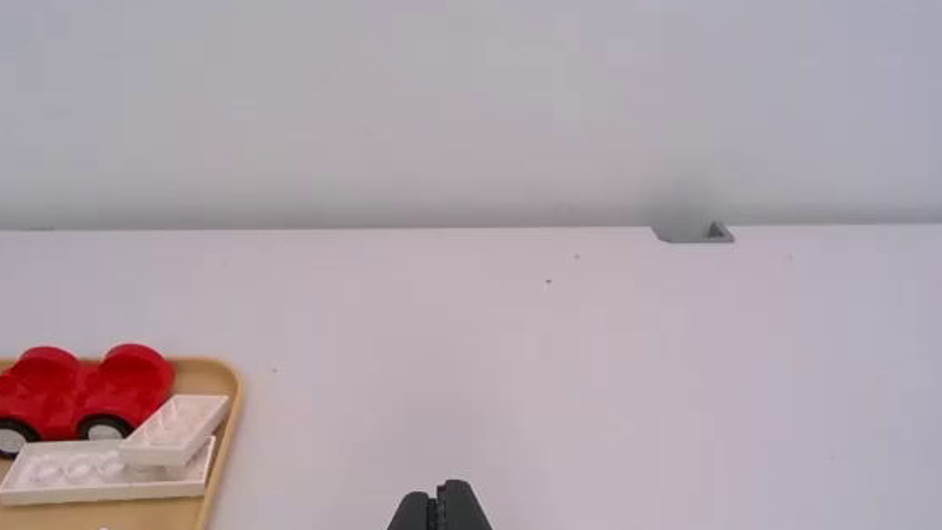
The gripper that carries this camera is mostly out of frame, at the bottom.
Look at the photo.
> How much further along its pointing direction must the tool tip go to reach the level of the white brick, in centimetres?
19.7 centimetres
> gripper pushed 10 centimetres where it points... still short of the white plate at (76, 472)? Yes or no?
yes
> Exercise: find the lateral displacement from the fingertips to the white brick. Measure in centimetres.
left by 13.2 centimetres
